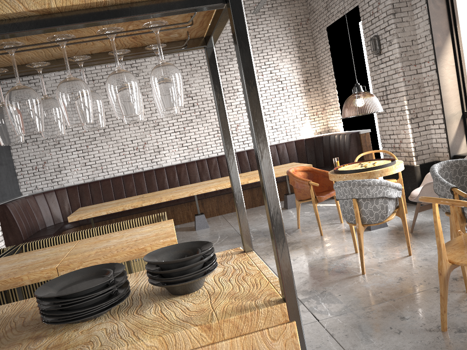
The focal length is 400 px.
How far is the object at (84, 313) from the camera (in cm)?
144.1
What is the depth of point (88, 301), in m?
1.42
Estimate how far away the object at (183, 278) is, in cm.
147.8
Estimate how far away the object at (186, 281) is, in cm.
148.0
